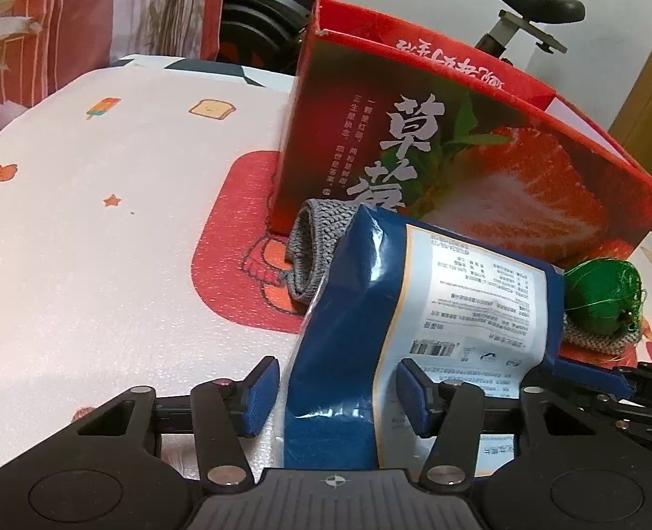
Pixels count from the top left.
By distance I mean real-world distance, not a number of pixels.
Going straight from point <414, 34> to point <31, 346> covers 16.0in.
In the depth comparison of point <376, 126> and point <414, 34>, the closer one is point <376, 126>.
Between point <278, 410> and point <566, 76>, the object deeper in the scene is point <566, 76>.
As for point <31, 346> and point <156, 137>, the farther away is point <156, 137>.
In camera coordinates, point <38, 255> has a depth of 6.7in.
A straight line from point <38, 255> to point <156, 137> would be 5.9in long.
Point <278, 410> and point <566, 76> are 43.1in apart.
